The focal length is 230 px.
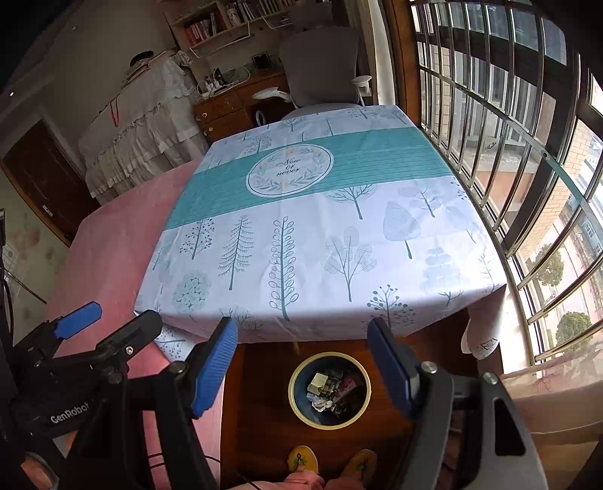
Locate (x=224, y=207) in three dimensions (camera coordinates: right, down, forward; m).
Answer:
(-0.168, -0.113, 0.466)

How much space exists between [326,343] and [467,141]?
1.072m

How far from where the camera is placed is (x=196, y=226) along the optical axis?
0.457 m

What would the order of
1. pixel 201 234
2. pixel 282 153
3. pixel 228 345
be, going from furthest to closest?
pixel 282 153 > pixel 201 234 > pixel 228 345

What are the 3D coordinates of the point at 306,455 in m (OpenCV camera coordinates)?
(0.014, 0.728, 0.625)

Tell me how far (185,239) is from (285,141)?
36.8 centimetres

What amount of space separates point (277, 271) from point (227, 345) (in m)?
0.238

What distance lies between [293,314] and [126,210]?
4.019 feet

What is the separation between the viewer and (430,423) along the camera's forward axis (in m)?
0.048

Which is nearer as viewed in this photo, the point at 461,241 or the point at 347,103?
the point at 461,241

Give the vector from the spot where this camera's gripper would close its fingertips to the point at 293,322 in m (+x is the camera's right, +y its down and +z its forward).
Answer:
(-0.014, 0.052, 0.185)

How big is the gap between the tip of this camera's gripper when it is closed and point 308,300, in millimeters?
171

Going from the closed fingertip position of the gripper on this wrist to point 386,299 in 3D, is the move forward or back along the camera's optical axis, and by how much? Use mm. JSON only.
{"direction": "forward", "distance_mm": 142}

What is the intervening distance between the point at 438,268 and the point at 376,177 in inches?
8.40

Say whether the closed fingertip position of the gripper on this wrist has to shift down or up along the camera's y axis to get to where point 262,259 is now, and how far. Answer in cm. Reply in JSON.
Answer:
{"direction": "up", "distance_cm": 3.7}

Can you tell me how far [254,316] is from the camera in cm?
31.4

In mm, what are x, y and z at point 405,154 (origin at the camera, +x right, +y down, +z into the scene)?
(221, -226, 422)

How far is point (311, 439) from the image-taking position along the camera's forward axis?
688 millimetres

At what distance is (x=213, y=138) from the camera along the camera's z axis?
4.820 feet

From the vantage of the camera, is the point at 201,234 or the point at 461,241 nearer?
the point at 461,241

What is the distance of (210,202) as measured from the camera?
0.495 meters

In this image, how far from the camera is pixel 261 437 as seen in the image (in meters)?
0.725

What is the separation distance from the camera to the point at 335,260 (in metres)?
0.322

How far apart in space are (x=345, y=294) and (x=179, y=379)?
24.3 centimetres

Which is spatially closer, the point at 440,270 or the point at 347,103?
the point at 440,270

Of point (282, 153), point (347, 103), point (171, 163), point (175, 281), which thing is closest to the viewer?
point (175, 281)

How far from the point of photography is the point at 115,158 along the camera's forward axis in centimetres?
138.1
